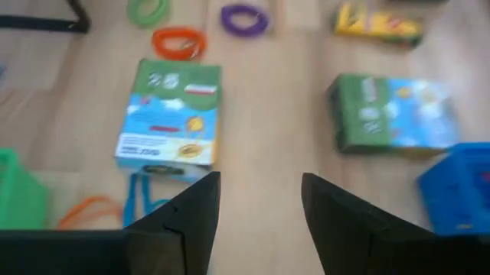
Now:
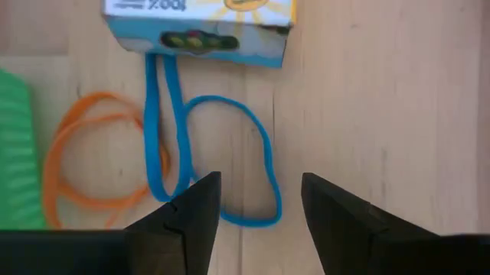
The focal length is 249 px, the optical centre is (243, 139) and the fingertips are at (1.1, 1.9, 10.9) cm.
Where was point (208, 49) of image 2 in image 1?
[168, 174]
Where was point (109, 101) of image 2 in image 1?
[102, 203]
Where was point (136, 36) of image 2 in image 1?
[129, 166]
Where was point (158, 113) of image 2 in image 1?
[134, 209]
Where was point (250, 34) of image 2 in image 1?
[191, 168]
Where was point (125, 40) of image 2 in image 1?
[123, 168]
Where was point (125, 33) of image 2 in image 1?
[124, 165]
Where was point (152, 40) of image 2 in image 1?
[138, 168]
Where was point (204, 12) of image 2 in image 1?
[168, 157]
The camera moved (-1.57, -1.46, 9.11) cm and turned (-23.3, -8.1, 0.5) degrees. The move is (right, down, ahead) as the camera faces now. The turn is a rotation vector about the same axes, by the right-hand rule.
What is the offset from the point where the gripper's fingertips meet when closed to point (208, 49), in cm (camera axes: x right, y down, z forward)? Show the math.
Match in image 1: (168, 174)
Lens distortion: small
With the camera's turn undone = (168, 174) rotated by (23.3, 8.1, -0.5) degrees = (204, 72)
Shift in y = 72 - 49 = 23 px
Pixels from centre = 72 - 139 = -67 px
Depth = (focal length * move down - pixels from centre * move ahead) / shift = (249 * (-1.46) - (-67) * 9.11) / 23 = (-363.54 - (-610.37)) / 23 = 246.83 / 23 = 10.7 cm
Right of the camera = (x - centre x) * depth / focal length = (208 - 243) * 10.7 / 249 = -1.5 cm
Down from the camera = (y - centre y) * depth / focal length = (49 - 139) * 10.7 / 249 = -3.9 cm
Offset = (right, down, depth) - fingertips = (-1.5, -3.9, 10.7) - (1.1, 1.9, 10.9) = (-2.6, -5.8, -0.2) cm
Between the fingers? no
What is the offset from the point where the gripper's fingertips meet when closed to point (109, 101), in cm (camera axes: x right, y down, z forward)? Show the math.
Match in image 1: (102, 203)
Lens distortion: small
With the camera's turn undone = (102, 203) rotated by (23.3, 8.1, -0.5) degrees = (148, 100)
Shift in x = 148 - 109 = 39 px
Pixels from centre = 148 - 243 = -95 px
Depth = (focal length * move right - pixels from centre * move ahead) / shift = (249 * (-1.57) - (-95) * 9.11) / 39 = (-390.93 - (-865.45)) / 39 = 474.52 / 39 = 12.2 cm
Right of the camera = (x - centre x) * depth / focal length = (109 - 243) * 12.2 / 249 = -6.6 cm
Down from the camera = (y - centre y) * depth / focal length = (101 - 139) * 12.2 / 249 = -1.9 cm
Offset = (right, down, depth) - fingertips = (-6.6, -1.9, 12.2) - (1.1, 1.9, 10.9) = (-7.7, -3.8, 1.3) cm
Between the fingers? no
